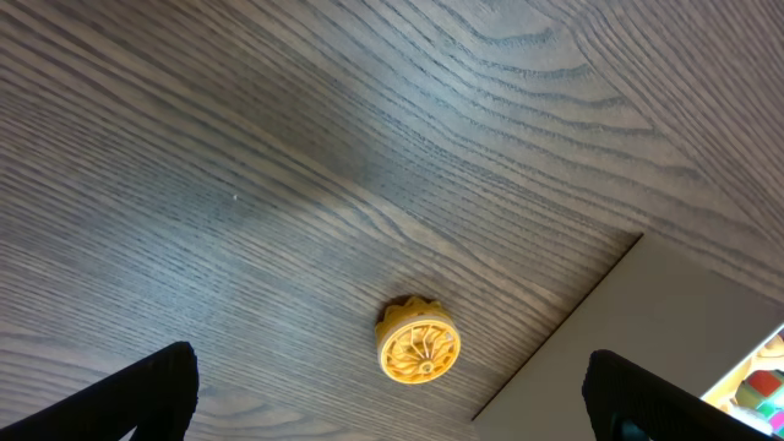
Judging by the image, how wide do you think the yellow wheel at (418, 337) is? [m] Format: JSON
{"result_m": 0.048}
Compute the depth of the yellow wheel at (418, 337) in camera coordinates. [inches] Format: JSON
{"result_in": 9.3}
